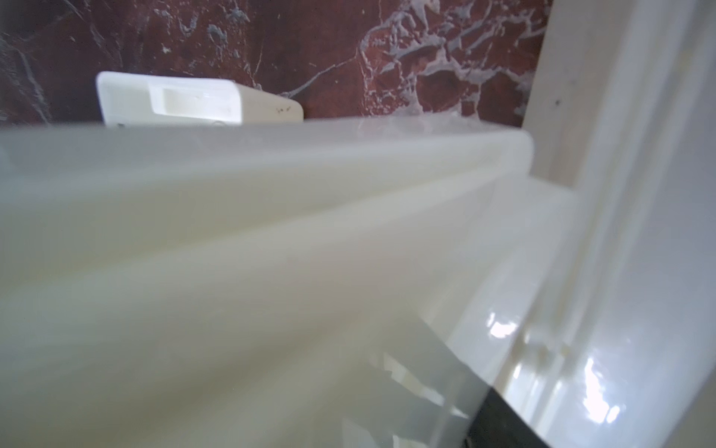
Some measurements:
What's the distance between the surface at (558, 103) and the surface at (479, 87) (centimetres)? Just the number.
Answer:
3.9
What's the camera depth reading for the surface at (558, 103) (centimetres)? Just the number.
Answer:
12.9
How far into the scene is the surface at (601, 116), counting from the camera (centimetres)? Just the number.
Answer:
12.5
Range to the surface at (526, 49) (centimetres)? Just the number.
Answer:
12.7
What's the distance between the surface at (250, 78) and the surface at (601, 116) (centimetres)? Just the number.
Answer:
20.6
